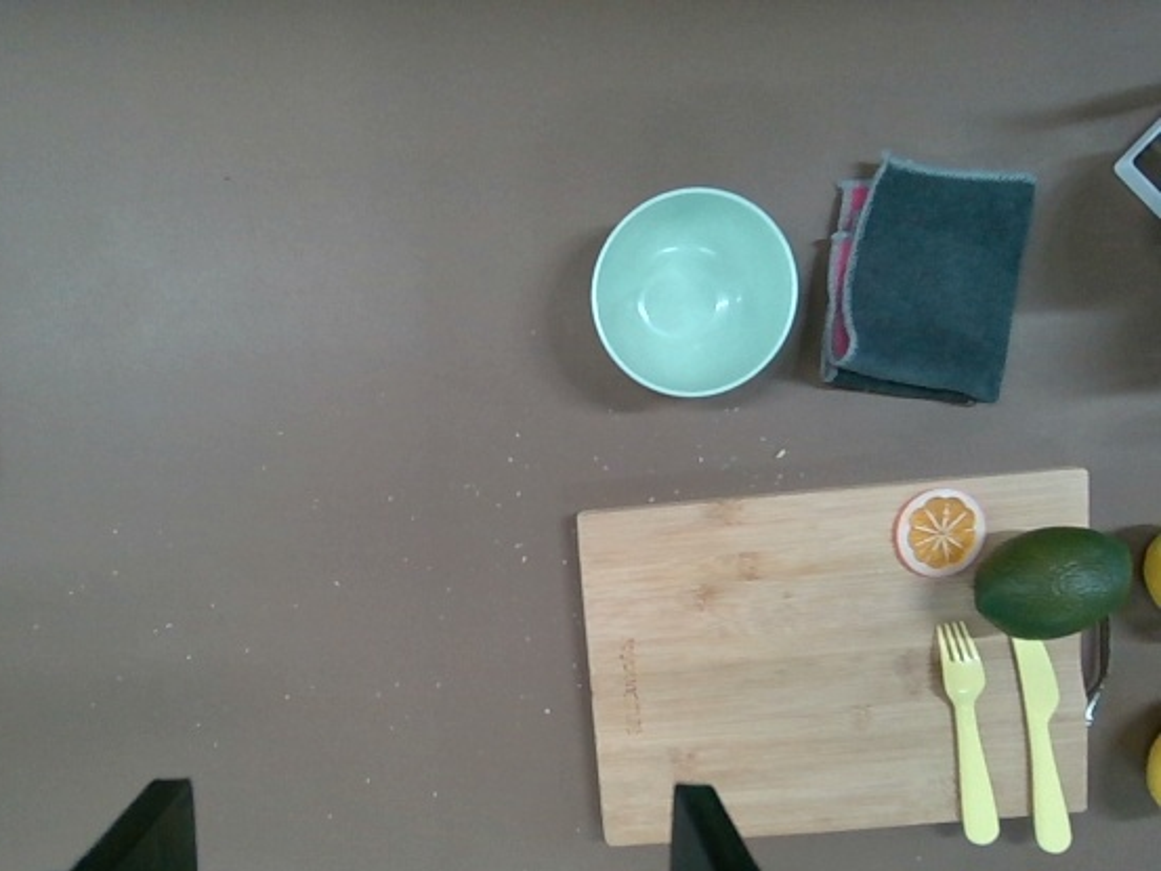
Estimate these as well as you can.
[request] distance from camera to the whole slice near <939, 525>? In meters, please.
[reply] 0.522 meters.
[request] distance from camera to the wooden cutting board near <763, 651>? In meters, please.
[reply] 0.543 meters.
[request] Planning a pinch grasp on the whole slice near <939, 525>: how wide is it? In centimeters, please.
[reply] 5.8 centimeters.
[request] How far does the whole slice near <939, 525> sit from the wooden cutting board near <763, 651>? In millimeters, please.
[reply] 139 millimeters.
